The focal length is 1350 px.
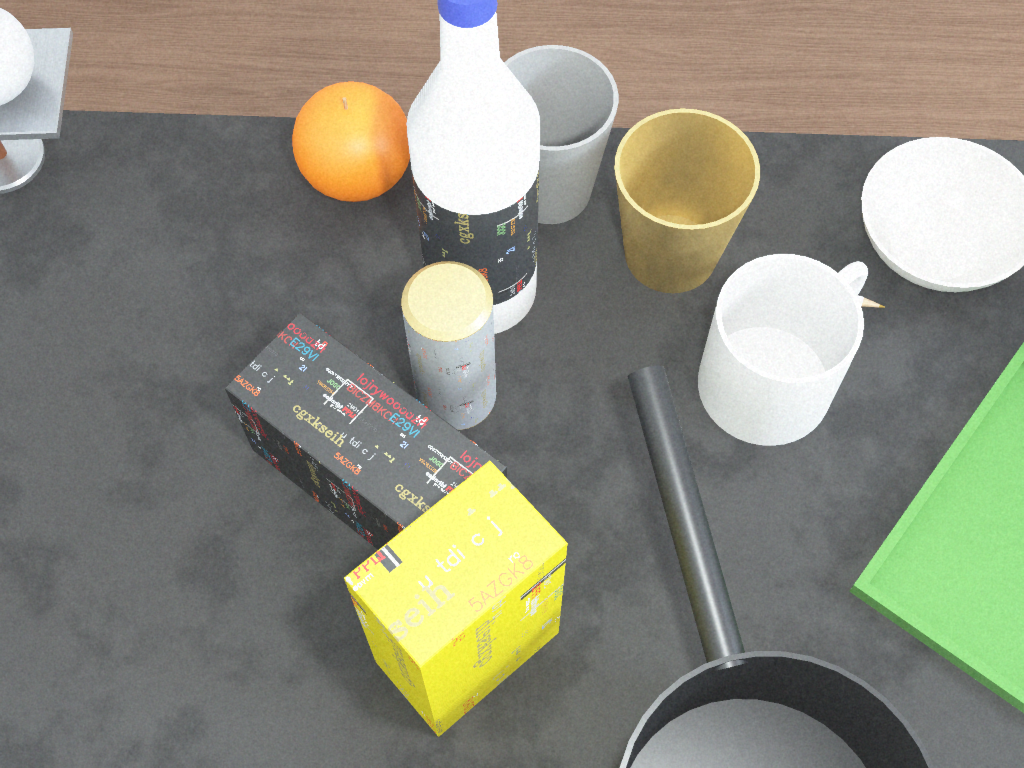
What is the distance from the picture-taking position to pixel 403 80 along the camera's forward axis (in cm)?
205.6

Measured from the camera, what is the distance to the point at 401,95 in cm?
204.4

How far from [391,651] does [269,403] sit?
173 millimetres

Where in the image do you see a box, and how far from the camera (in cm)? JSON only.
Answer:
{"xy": [349, 433], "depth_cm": 78.2}

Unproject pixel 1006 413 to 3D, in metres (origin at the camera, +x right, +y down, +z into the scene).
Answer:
(0.326, 0.019, 0.887)

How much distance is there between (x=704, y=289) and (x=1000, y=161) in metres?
0.221

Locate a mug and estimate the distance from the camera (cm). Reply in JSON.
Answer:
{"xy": [782, 339], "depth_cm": 91.1}

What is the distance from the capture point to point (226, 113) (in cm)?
203.1

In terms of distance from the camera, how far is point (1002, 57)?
2.070 metres

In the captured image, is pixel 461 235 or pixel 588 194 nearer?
pixel 461 235

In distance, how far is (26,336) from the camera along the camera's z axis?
3.015 ft

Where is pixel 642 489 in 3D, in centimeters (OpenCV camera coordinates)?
(8.4, 6.8, 86.8)

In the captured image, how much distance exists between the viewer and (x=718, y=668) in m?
0.726

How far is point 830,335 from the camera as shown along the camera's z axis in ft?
2.864

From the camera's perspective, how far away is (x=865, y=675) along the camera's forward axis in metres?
0.815

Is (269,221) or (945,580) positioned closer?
(945,580)

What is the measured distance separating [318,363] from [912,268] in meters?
0.420

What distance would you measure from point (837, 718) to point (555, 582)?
0.635 feet

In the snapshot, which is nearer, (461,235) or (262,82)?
(461,235)
